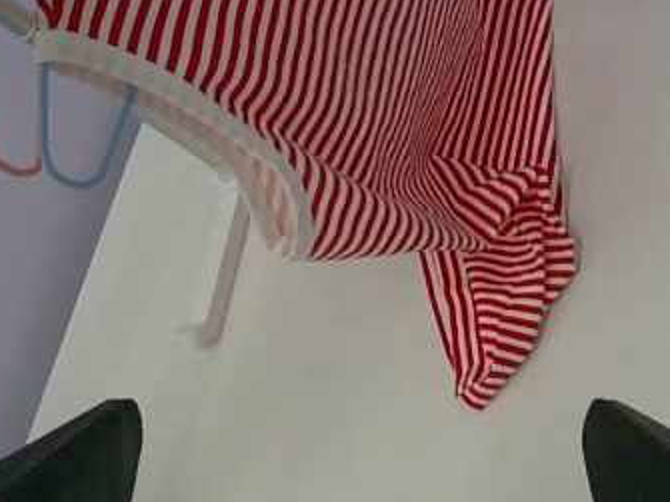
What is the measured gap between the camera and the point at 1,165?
0.911 metres

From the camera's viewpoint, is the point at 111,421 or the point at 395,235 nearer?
the point at 111,421

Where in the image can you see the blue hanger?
(83,151)

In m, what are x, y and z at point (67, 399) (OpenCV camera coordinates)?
(-0.296, 0.164, 0.868)

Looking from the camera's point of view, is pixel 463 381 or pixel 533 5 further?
pixel 533 5

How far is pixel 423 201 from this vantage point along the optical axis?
50.2cm

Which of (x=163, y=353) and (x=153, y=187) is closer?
(x=163, y=353)

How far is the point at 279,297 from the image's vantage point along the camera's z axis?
704 millimetres

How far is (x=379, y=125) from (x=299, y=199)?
99mm

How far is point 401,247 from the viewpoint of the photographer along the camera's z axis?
17.48 inches

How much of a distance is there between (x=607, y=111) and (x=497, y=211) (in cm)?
11.0

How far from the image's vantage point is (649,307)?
0.475 meters

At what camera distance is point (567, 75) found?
23.37 inches

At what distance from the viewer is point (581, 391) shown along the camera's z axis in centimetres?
48.1

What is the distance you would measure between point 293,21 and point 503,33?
26.9cm

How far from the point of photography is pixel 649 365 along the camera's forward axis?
18.11 inches

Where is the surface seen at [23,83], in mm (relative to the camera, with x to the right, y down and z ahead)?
(-362, -194, 939)

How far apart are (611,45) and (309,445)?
0.379 m
